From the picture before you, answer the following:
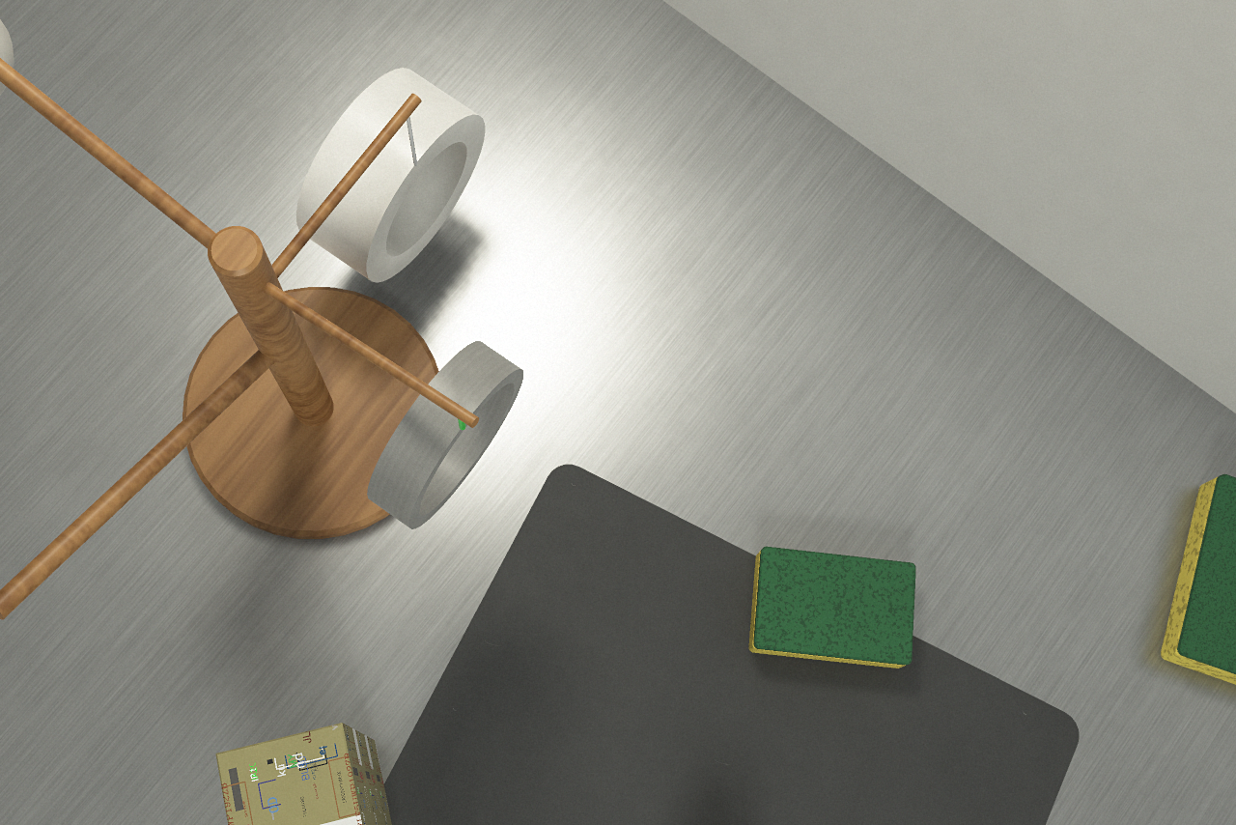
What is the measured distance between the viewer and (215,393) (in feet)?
2.409

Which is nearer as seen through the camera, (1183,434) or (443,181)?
(443,181)

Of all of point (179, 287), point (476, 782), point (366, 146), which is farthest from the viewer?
point (179, 287)

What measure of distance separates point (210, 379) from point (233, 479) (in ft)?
0.210

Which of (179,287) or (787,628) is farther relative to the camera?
(179,287)

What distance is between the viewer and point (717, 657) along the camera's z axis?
87.4 centimetres

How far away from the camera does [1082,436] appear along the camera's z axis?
3.037 feet

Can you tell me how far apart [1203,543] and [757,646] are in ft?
0.907

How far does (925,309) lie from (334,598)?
40.9cm

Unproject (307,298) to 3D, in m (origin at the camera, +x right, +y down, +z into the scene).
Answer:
(-0.190, -0.070, 0.903)

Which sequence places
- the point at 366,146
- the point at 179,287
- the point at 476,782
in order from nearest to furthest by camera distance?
1. the point at 366,146
2. the point at 476,782
3. the point at 179,287

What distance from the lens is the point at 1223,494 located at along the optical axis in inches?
35.00

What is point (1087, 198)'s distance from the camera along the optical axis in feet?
2.802

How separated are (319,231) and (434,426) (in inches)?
8.01

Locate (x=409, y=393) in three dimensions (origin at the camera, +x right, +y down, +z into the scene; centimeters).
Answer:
(-12.5, -1.1, 89.1)

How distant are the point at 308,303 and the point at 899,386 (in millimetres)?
369

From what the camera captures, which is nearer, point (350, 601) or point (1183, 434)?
point (350, 601)

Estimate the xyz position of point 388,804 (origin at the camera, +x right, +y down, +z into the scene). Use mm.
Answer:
(-130, 223, 841)

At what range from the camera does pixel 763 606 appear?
859 millimetres

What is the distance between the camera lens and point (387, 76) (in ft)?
2.631

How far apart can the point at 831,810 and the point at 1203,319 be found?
1.190ft

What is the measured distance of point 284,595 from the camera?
0.869m

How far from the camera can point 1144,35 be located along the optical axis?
71.6cm
